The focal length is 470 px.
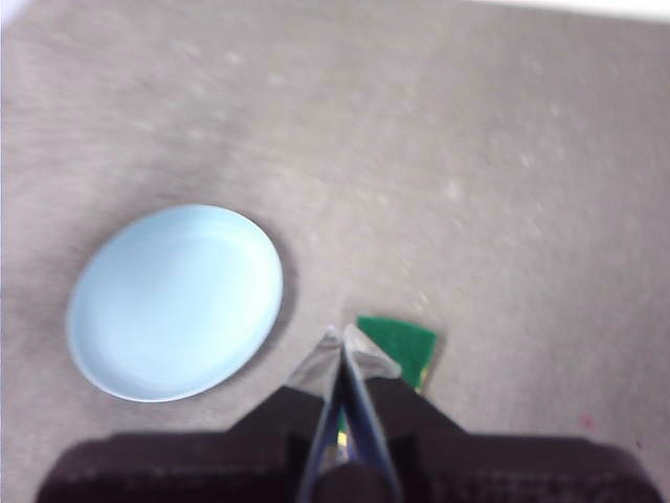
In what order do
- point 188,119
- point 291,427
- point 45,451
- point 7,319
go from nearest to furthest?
1. point 291,427
2. point 45,451
3. point 7,319
4. point 188,119

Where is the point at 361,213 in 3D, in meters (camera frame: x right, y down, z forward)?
(0.019, -0.039, 0.499)

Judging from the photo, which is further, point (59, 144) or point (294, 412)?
point (59, 144)

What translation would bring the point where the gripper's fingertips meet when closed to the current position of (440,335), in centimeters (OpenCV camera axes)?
(8.6, 5.0, 28.5)

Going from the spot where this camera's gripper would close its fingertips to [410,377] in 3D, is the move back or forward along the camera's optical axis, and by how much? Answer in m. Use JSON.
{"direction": "forward", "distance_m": 0.242}

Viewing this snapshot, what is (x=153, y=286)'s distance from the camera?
0.47 metres

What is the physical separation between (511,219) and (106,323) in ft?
1.34

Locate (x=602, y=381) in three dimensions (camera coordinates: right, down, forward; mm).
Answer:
(209, 106, 383)

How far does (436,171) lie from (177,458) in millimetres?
491

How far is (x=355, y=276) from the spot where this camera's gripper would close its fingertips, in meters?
0.33

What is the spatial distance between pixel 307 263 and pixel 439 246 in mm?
132

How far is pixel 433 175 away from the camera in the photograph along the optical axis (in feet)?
1.69

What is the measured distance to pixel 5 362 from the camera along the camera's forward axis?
45.3cm

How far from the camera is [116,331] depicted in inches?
17.65

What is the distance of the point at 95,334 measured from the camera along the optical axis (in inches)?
17.48

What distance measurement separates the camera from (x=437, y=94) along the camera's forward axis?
580 millimetres

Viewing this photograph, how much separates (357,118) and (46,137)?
40.4 cm

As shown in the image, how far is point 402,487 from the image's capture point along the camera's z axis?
0.07m

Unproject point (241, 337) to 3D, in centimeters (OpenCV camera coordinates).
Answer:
(-9.3, 8.0, 43.1)

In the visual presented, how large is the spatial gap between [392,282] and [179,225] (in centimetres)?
23.0

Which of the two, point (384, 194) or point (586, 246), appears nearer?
point (586, 246)

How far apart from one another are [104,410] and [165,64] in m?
0.48

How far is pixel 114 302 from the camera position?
46.4 centimetres

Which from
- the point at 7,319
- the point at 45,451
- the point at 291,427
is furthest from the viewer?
the point at 7,319

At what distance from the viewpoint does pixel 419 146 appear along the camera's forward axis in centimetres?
54.0

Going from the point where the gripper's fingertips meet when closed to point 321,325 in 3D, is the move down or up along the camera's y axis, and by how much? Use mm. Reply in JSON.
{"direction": "down", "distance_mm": 44}

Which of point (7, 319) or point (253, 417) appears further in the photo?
point (7, 319)
